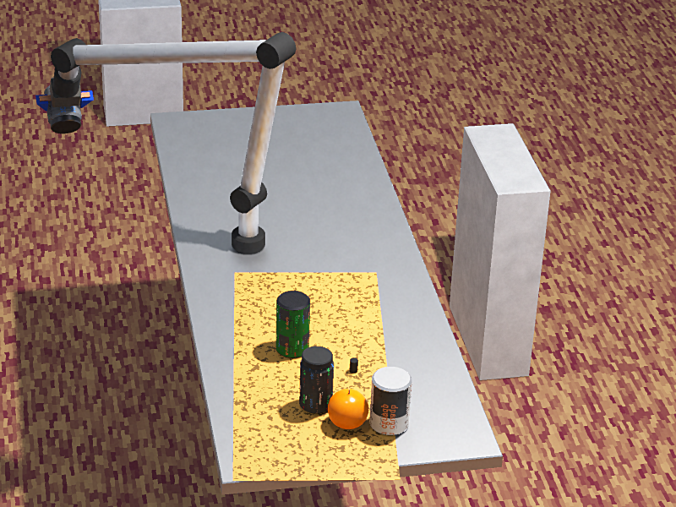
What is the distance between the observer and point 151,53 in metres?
3.491

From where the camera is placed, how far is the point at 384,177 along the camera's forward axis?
3.948 m

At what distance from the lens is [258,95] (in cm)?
344.9

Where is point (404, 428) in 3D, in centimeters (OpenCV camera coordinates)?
(12.3, 32.5, 317.0)

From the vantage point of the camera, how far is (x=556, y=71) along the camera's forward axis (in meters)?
6.204

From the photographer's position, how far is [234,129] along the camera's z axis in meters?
4.110

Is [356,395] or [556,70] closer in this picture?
[356,395]

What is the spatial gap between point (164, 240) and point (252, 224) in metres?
1.591

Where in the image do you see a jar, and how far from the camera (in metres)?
[316, 379], 3.164 metres

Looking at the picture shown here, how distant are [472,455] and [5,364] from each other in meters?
1.909

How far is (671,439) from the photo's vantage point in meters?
4.473

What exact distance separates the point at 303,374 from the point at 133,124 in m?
2.754

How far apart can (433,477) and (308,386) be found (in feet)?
4.003

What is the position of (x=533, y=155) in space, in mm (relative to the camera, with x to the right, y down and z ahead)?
(651, -327, 5692)

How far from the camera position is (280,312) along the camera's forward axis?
3.304 m

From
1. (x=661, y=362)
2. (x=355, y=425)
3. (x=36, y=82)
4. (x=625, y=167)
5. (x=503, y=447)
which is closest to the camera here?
(x=355, y=425)

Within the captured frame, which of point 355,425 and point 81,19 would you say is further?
point 81,19

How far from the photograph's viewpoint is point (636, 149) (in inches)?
226.09
